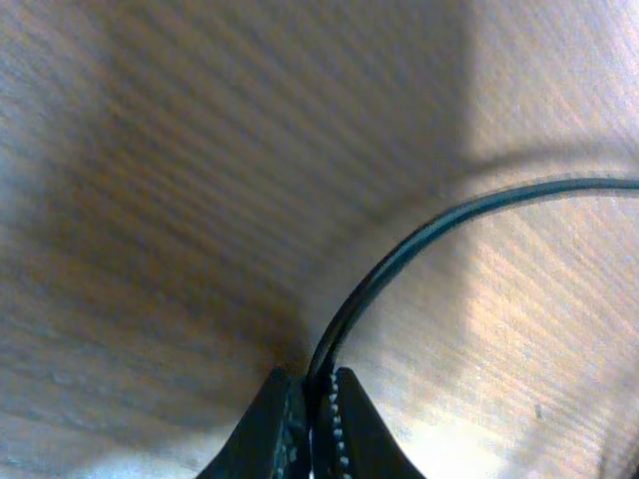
Q1. Give the depth of the surface at (629, 47) relative to the camera. Use cm.
A1. 12.0 centimeters

Q2. If you measured straight from the surface at (401, 225) to the surface at (629, 47) with a ruler, what would you get, in cm?
A2. 8.5 centimeters

Q3. I'd like the distance from the camera to the surface at (101, 417). Use cm.
A3. 7.8 centimeters

Q4. What's the camera depth reading for the surface at (384, 301), in cm?
A4. 10.2 centimeters

Q5. How far is the surface at (216, 84) from where the picture was taken, in cm?
A5. 7.3 centimeters

Q6. How far into the scene is the surface at (76, 119), counting from the camera, in cm?
A6. 6.5 centimeters

Q7. Please report the distance between the lens and the surface at (326, 23). Use cm.
A7. 7.9 centimeters

Q8. Estimate depth: the surface at (401, 225). Use cm.
A8. 9.9 centimeters

